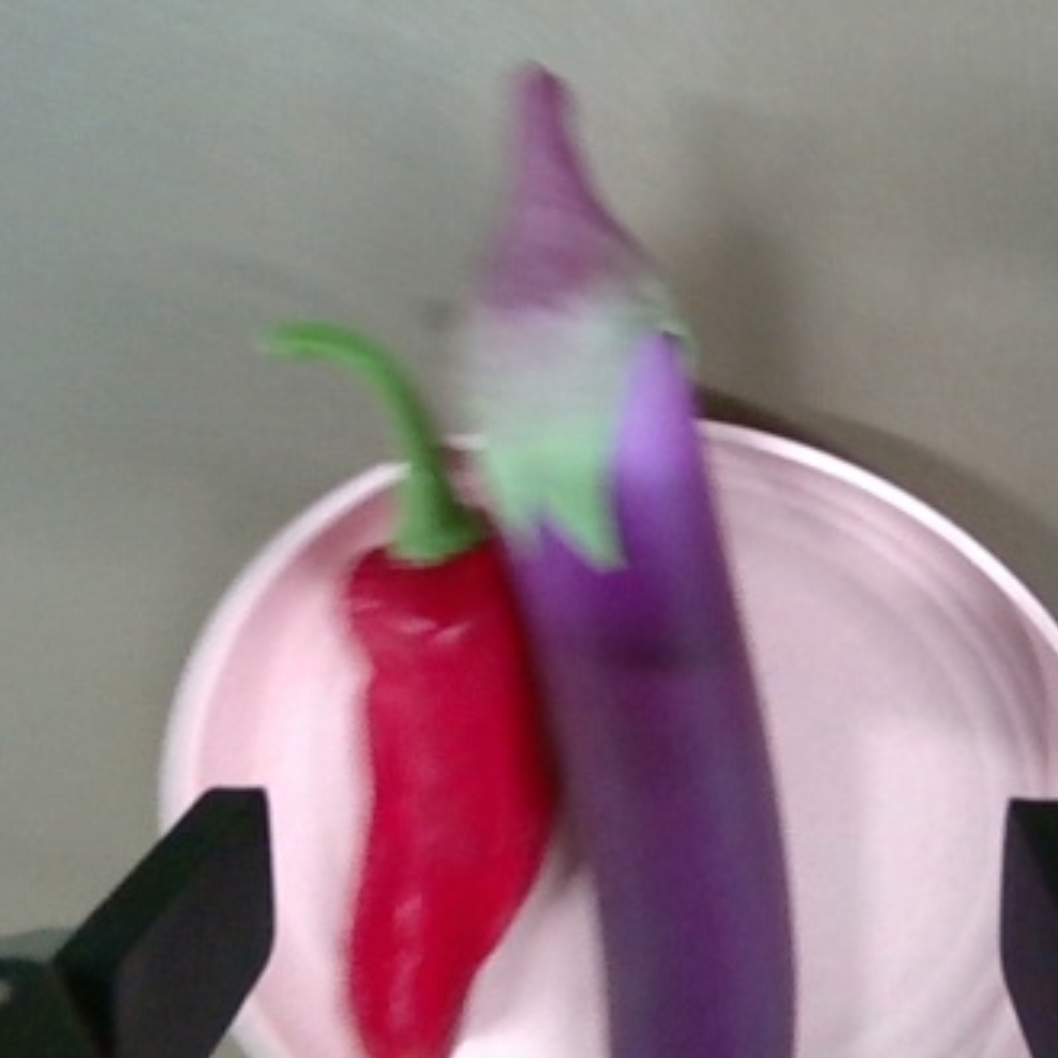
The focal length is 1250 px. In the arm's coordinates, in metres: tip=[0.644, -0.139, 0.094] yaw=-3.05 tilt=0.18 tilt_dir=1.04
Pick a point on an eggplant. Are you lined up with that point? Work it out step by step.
Eggplant: at (657, 773)
Where the gripper would land: (682, 715)
Gap right in the image ≈ -0.005 m
Gap up in the image ≈ -0.012 m
Image right, in the arm's axes = (cos(yaw), sin(yaw)) = (cos(-3.05), sin(-3.05)) = (-0.996, -0.091)
Image up, in the arm's axes = (-sin(yaw), cos(yaw)) = (0.091, -0.996)
Move = gap right × image right + gap up × image up = -0.005 × (-0.996, -0.091) + (-0.012) × (0.091, -0.996) = (0.004, 0.012) m
Target = tip + move = (0.644, -0.139) + (0.004, 0.012) = (0.648, -0.127) m
Distance to move = √(0.004² + 0.012²) = 0.013 m
Lined up (within 0.02 m)? 0.013 < 0.02, so yes
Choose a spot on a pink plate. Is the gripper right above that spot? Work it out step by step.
Pink plate: at (934, 705)
Where the gripper would land: (682, 715)
Gap right in the image ≈ 0.044 m
Gap up in the image ≈ -0.020 m
Image right, in the arm's axes = (cos(yaw), sin(yaw)) = (cos(-3.05), sin(-3.05)) = (-0.996, -0.091)
Image up, in the arm's axes = (-sin(yaw), cos(yaw)) = (0.091, -0.996)
Move = gap right × image right + gap up × image up = 0.044 × (-0.996, -0.091) + (-0.020) × (0.091, -0.996) = (-0.046, 0.016) m
Target = tip + move = (0.644, -0.139) + (-0.046, 0.016) = (0.598, -0.123) m
Distance to move = √((-0.046)² + 0.016²) = 0.049 m
Lined up (within 0.02 m)? 0.049 ≥ 0.02, so no
